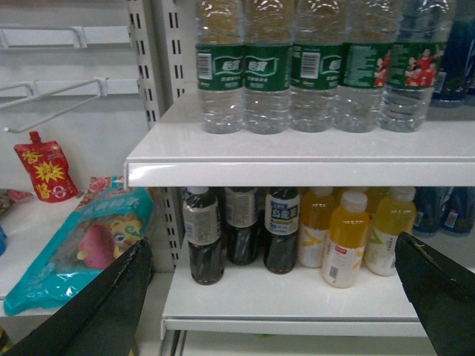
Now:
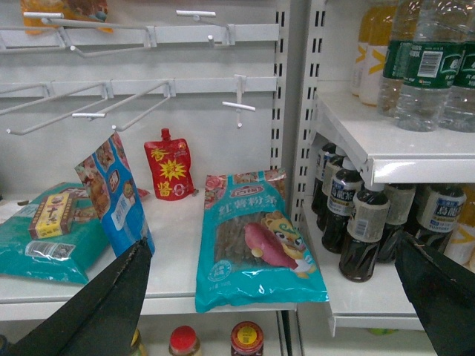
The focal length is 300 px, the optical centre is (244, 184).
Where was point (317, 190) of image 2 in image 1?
hidden
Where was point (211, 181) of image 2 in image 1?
[96, 183]
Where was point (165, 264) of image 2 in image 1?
[4, 267]
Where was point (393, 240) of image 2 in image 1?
[244, 243]
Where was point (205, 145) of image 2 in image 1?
[86, 147]
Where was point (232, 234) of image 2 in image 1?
[77, 237]
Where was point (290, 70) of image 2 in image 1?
[157, 72]
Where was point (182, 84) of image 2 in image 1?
[44, 87]
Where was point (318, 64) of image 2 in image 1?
[181, 66]
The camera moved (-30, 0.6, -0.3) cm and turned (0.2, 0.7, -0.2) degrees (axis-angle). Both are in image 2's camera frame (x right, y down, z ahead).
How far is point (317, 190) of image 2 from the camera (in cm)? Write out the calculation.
In image 1: hidden, so can't triangulate
Estimated depth ≈ 73.0 cm
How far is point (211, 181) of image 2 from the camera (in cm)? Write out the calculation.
In image 1: (96, 183)
Lens distortion: small
Corrected for the turn = (96, 183) rotated by (-0.2, -0.7, 0.2) degrees = (91, 184)
Shift in x = 91 - 211 = -120 px
Pixels from centre = 91 - 244 = -153 px
Depth = (focal length × move right - pixels from centre × move ahead) / shift = (300 × (-30) - (-153) × (-0.3)) / (-120) = (-9000 - 45.9) / (-120) = -9045.9 / (-120) = 75.4 cm
